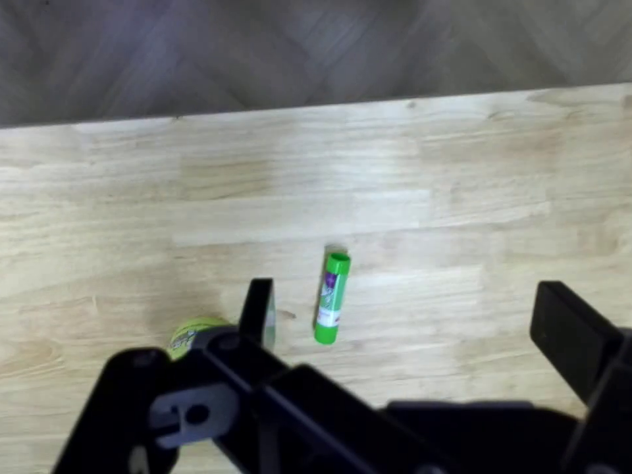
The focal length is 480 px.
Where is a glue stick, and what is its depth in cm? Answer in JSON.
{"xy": [332, 300], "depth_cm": 52.8}
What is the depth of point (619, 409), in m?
0.09
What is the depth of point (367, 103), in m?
0.48
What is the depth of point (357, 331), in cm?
57.4
